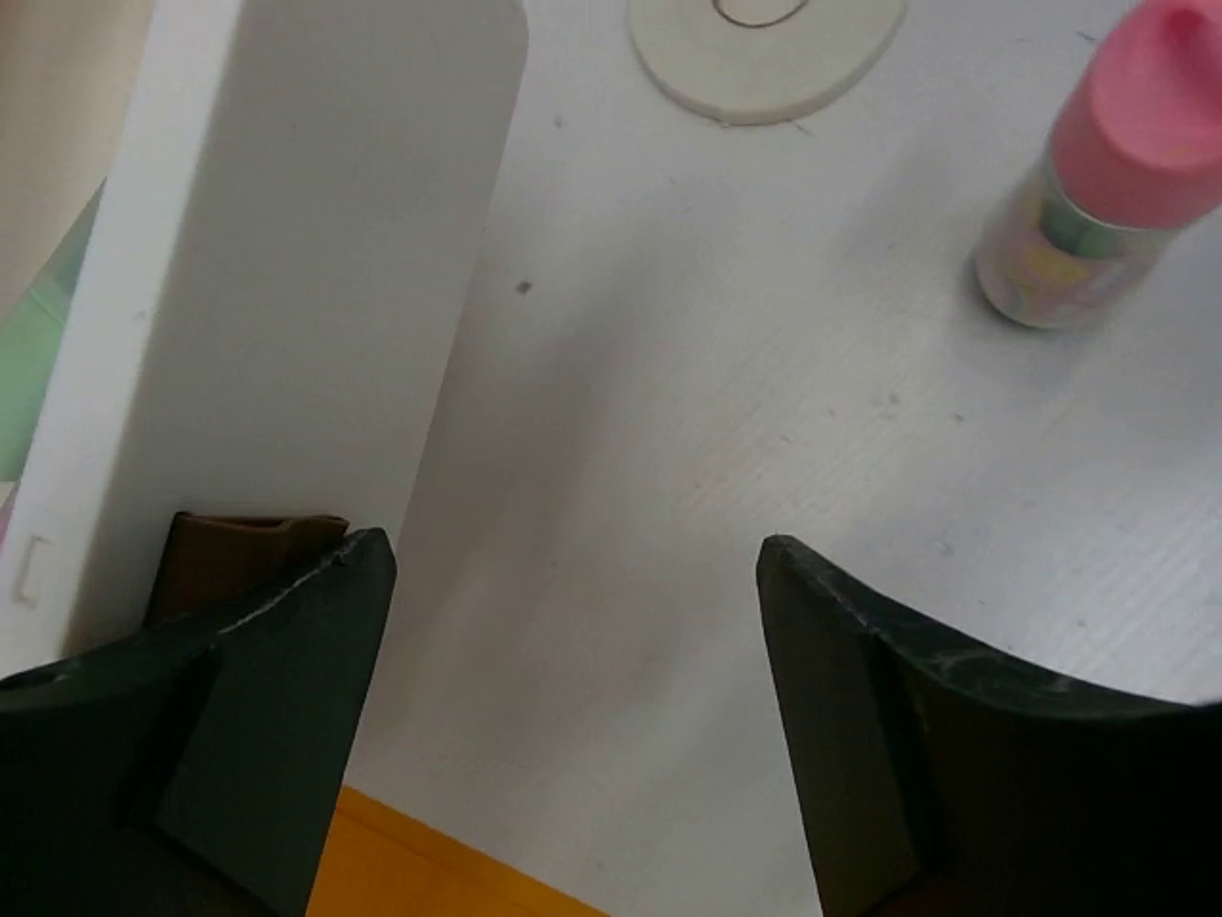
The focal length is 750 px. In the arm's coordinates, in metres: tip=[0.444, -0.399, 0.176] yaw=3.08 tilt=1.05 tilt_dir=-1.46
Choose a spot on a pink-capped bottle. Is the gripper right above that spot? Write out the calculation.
Pink-capped bottle: at (1127, 176)
Where the gripper would land: (699, 559)
Error right in the picture ≈ 0.113 m
Error up in the picture ≈ 0.078 m
Picture right, in the arm's axes = (cos(yaw), sin(yaw)) = (cos(3.08), sin(3.08)) = (-0.998, 0.062)
Picture up, in the arm's axes = (-sin(yaw), cos(yaw)) = (-0.062, -0.998)
Move = error right · picture right + error up · picture up = 0.113 · (-0.998, 0.062) + 0.078 · (-0.062, -0.998) = (-0.118, -0.071) m
Target = tip + move = (0.444, -0.399) + (-0.118, -0.071) = (0.326, -0.470) m
Distance to move = √((-0.118)² + (-0.071)²) = 0.138 m
Lined up (within 0.02 m)? 0.138 ≥ 0.02, so no
